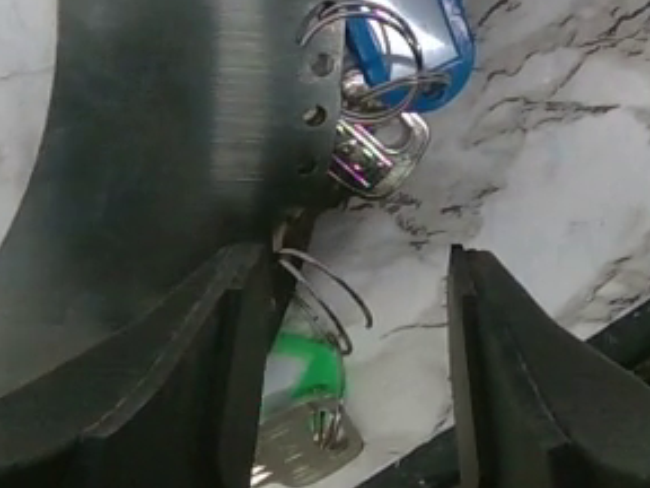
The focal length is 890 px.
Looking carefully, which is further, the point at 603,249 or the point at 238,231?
the point at 603,249

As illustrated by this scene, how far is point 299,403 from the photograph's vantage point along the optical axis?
0.19 m

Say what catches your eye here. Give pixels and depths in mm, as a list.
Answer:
- green tag [305,380]: 188 mm

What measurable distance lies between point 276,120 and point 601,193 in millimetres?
74

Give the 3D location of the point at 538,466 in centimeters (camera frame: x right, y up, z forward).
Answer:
(1.5, -1.6, 6.4)

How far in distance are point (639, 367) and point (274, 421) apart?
0.296 ft

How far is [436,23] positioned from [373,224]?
42mm

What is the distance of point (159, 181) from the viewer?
6.50 inches

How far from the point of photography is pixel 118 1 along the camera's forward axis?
0.15 m

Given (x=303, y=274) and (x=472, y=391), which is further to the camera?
(x=303, y=274)

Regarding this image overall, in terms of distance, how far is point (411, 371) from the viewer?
19.4cm

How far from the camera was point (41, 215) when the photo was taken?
163mm

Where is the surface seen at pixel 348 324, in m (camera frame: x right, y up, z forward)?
(0.005, -0.016, 0.186)

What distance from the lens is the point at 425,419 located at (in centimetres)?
20.0

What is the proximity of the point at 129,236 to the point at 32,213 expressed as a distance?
0.02 m

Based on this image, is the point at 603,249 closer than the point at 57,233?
No

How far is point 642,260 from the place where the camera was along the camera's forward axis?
7.74 inches

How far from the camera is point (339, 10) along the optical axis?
0.521ft
